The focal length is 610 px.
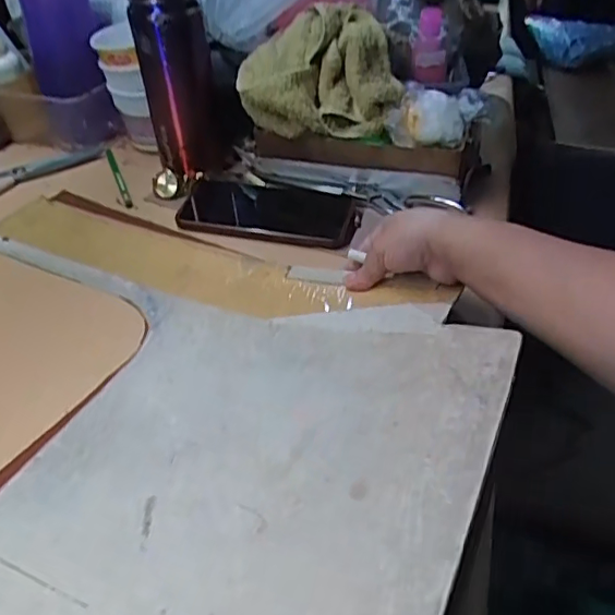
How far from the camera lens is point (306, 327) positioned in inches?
18.40

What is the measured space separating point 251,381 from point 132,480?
4.01 inches

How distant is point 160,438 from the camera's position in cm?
40.6

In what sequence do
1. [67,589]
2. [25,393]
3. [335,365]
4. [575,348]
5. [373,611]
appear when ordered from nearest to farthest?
[373,611], [67,589], [575,348], [335,365], [25,393]

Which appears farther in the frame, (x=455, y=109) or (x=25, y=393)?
(x=455, y=109)

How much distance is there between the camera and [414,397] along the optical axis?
0.389 meters

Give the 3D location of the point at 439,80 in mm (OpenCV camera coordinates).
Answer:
(142, -244, 657)

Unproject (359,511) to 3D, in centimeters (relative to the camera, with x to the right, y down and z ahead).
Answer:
(2.9, 11.3, 33.8)

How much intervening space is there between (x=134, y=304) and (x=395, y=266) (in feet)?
0.731

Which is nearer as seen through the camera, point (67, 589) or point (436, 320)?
point (67, 589)

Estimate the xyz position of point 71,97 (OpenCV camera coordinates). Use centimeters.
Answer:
(-25.6, -22.8, 67.4)

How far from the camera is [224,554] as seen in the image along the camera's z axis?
0.336 m

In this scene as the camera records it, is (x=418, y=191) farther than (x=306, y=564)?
Yes

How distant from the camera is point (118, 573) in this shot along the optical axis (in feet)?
1.108

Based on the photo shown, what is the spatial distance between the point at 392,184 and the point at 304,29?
17.1cm

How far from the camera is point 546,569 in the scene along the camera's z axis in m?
0.660

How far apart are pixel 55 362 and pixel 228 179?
0.894 feet

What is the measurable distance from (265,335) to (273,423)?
91mm

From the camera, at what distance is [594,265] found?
381 millimetres

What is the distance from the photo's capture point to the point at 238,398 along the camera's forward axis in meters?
0.424

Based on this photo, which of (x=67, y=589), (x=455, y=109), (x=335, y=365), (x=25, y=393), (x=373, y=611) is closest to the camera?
(x=373, y=611)

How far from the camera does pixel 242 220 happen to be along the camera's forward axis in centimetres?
77.1

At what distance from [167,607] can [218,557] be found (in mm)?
35
